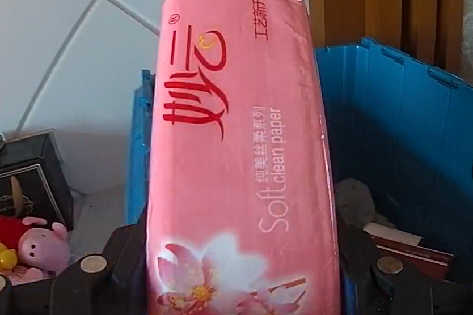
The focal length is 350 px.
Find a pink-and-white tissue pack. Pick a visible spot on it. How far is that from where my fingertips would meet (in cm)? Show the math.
Where the fingertips would meet: at (237, 199), depth ~ 13.1 cm
Pink-and-white tissue pack: at (244, 263), depth ~ 8.0 cm
Forward = object depth - fingertip depth = 8.0 - 13.1 = -5.1 cm
Right of the fingertips ~ 0.2 cm
Down from the fingertips ~ 0.4 cm
Total distance = sqrt(forward**2 + right**2 + down**2) = sqrt((-5.1)**2 + 0.2**2 + 0.4**2) = 5.1 cm
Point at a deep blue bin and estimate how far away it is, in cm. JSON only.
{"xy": [408, 130], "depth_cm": 46.6}
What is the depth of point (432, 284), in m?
0.067
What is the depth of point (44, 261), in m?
0.440
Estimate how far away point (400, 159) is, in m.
0.488
